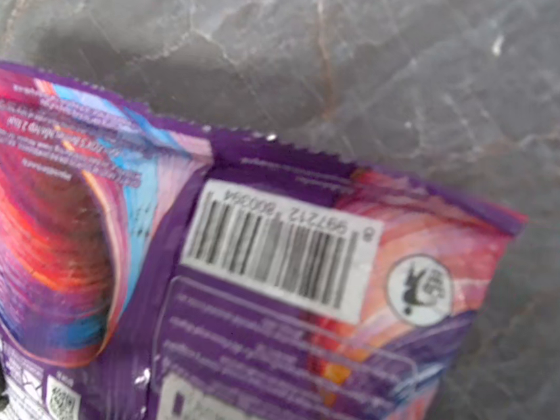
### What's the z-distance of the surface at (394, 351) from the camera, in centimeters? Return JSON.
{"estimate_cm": 8}

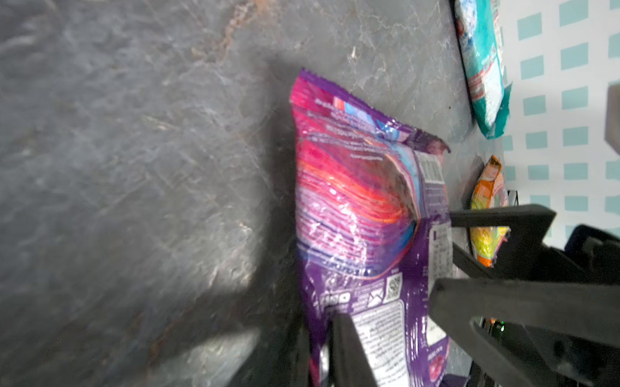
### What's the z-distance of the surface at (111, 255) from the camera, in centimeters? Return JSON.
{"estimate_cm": 6}

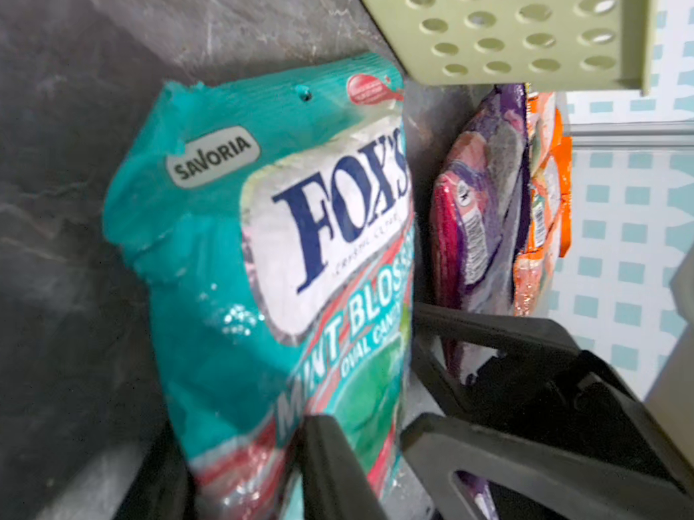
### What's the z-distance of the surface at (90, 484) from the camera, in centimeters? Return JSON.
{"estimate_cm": 9}

